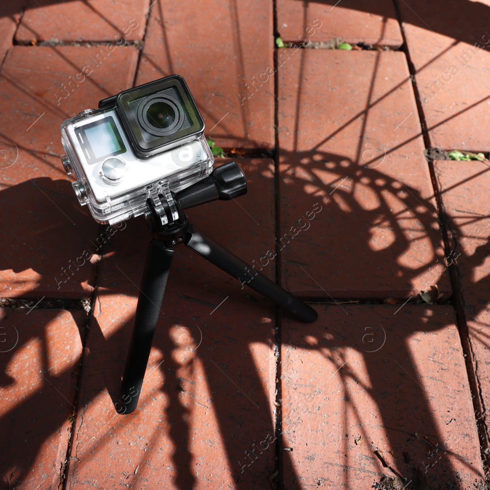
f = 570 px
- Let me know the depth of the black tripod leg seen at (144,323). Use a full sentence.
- The camera's distance to the black tripod leg seen at (144,323) comes out to 12.3 in.
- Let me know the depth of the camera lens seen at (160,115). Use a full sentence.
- The camera's distance to the camera lens seen at (160,115) comes out to 10.3 in.
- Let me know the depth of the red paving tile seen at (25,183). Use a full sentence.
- The camera's distance to the red paving tile seen at (25,183) comes out to 16.2 in.
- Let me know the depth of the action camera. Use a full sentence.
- The camera's distance to the action camera comes out to 10.1 in.
